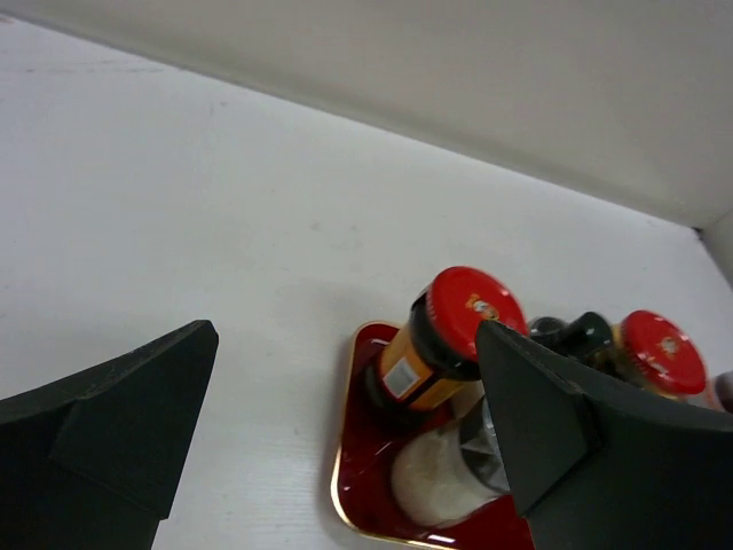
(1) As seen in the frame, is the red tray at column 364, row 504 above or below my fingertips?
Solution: below
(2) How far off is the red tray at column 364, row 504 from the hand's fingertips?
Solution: 211 mm
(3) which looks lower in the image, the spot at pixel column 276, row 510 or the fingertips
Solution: the spot at pixel column 276, row 510
